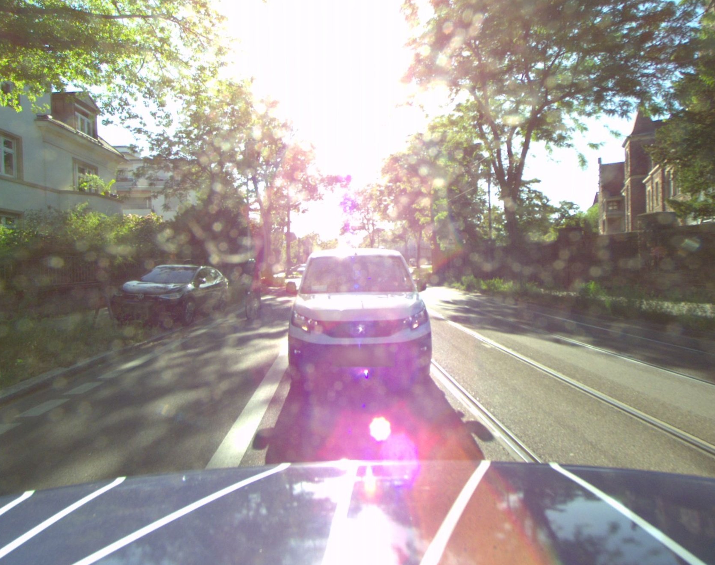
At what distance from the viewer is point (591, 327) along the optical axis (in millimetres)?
9679

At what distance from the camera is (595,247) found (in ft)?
51.3

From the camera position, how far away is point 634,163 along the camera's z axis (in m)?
54.9

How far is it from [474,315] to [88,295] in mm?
12511

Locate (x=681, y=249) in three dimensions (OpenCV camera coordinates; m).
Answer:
(9.77, -1.01, 11.79)

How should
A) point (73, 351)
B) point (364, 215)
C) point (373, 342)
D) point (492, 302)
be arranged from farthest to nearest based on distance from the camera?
1. point (364, 215)
2. point (492, 302)
3. point (73, 351)
4. point (373, 342)

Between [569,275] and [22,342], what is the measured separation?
18.6 metres

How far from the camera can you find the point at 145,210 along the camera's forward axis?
37151mm

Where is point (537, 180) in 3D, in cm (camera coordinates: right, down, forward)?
(1979, -1128, 4240)

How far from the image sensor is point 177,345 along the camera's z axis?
869cm

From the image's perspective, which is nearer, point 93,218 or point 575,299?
point 575,299

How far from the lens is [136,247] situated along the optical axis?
850 inches

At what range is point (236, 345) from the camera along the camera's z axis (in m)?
8.35

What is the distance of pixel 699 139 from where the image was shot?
1326 cm

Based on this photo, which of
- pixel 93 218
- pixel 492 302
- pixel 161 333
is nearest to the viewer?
pixel 161 333

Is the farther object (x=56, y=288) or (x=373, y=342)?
(x=56, y=288)

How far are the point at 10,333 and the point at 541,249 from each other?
20.3 metres

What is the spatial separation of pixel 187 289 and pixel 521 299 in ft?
37.7

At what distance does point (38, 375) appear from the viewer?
566cm

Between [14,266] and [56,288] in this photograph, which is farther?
[56,288]

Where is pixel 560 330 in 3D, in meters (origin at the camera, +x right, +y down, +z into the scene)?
(4.82, 1.13, 9.35)

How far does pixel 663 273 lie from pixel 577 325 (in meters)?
5.07

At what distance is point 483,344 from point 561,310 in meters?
5.65
